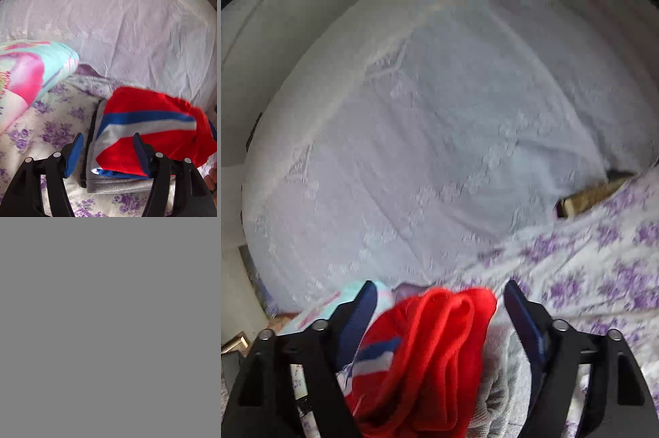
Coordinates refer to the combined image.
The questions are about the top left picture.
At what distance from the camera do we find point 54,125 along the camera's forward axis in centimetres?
19.7

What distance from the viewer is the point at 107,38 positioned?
35.1 cm

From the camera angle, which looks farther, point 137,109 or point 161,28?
point 161,28

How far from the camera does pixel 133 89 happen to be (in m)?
0.20

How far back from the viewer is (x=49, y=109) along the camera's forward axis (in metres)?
0.22

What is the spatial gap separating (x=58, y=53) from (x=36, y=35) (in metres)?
0.27

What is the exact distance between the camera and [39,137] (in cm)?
15.6

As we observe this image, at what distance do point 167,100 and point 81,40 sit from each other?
392mm

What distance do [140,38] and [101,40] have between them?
163 mm

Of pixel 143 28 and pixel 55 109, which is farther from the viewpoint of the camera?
pixel 143 28

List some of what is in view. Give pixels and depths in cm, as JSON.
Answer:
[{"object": "folded grey garment", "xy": [122, 183], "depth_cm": 11.0}, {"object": "folded red pants", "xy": [150, 132], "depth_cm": 13.9}]

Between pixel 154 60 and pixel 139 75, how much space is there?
95 millimetres

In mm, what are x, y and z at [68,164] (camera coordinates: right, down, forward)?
(-33, 45, 69)

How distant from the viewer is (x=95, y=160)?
11.1 centimetres

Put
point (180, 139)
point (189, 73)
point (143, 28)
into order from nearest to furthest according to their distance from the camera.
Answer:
point (180, 139) < point (143, 28) < point (189, 73)

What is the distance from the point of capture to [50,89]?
0.26 meters

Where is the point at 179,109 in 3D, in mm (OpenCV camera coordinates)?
(138, 2, 164)

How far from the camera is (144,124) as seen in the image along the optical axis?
14.8 cm
